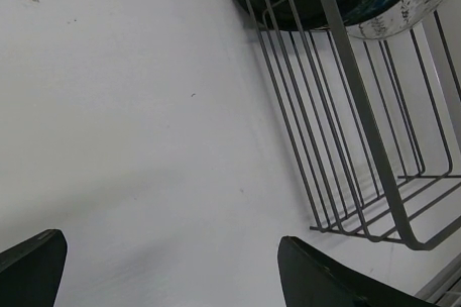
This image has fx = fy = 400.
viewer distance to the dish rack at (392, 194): 28 cm
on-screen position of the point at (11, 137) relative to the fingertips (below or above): above
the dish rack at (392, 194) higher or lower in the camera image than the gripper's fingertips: higher
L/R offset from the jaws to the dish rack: right 15 cm
